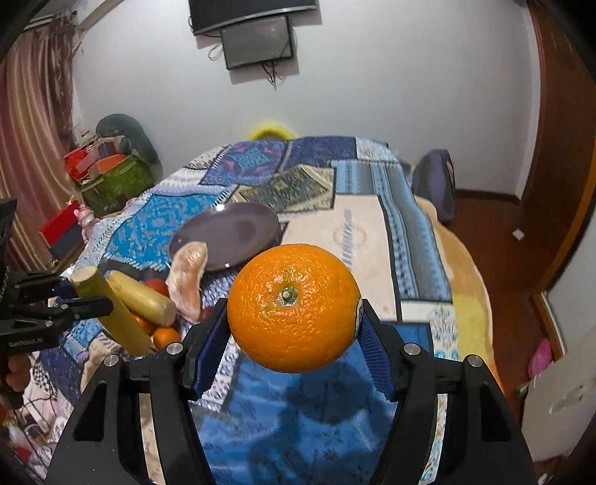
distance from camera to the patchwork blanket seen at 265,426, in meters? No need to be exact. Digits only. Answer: 0.17
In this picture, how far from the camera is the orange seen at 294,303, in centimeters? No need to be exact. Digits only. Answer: 9
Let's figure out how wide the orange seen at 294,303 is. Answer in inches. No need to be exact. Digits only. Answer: 2
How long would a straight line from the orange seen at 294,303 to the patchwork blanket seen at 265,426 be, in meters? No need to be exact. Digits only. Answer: 0.17
